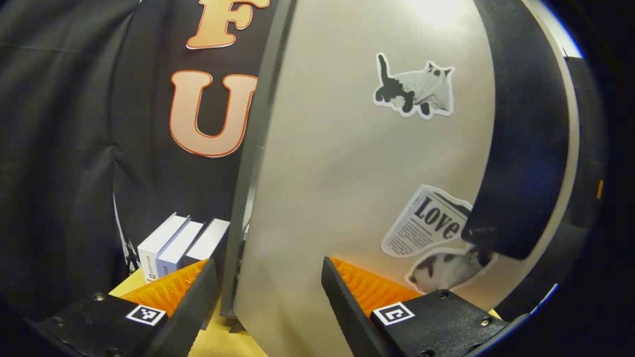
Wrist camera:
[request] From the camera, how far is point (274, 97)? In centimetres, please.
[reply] 21.2cm
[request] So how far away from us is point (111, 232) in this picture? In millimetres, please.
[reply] 571mm
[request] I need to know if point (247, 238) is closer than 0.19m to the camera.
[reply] No
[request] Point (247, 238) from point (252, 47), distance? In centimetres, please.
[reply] 62.5cm
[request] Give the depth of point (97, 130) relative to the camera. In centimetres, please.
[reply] 44.9cm
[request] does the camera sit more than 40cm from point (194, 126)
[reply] Yes
